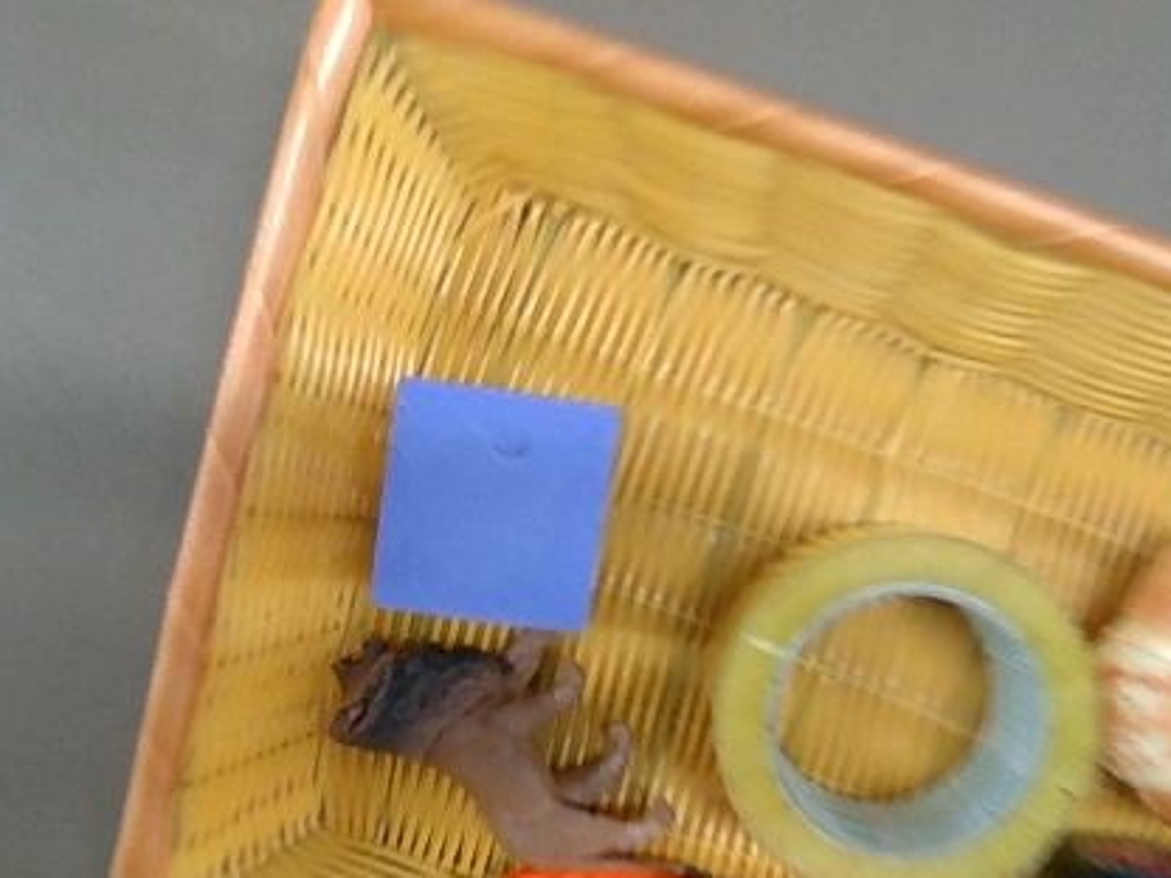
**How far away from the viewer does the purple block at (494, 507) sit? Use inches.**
11.4 in.

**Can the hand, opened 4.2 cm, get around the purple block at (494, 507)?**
No.

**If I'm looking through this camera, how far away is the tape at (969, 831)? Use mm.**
327 mm.

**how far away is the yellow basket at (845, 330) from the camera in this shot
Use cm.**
34.3 cm.

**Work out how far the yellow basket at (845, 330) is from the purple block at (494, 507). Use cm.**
13.0 cm.

